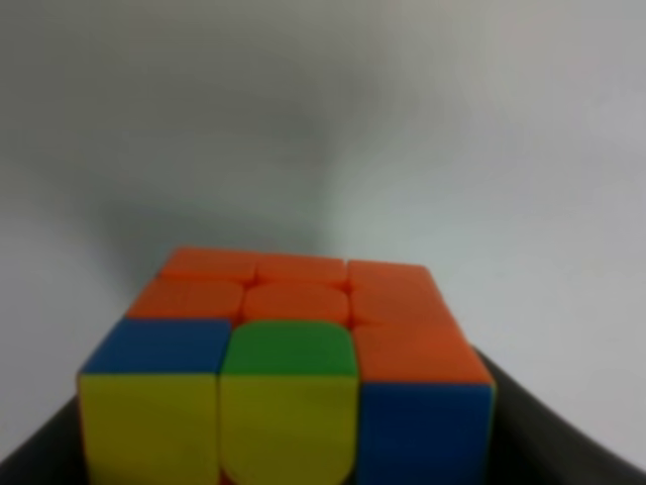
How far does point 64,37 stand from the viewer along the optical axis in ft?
0.587

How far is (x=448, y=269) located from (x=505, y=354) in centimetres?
3.7

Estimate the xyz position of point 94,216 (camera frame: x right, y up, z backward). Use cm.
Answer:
(-7.2, 1.2, -19.3)

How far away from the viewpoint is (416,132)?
191 mm

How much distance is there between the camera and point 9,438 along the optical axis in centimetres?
21.1

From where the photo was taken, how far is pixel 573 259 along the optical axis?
0.204m

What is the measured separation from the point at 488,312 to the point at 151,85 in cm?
12.8

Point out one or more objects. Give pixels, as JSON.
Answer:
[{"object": "cube", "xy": [293, 353]}]

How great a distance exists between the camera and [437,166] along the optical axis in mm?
194

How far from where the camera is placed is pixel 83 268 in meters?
0.197

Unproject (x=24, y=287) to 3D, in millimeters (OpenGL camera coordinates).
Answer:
(-96, -10, -198)

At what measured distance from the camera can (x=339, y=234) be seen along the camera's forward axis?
19.8 centimetres

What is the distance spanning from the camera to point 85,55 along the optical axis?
18.0cm

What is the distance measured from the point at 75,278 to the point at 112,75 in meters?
0.064

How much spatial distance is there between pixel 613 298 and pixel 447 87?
0.090m
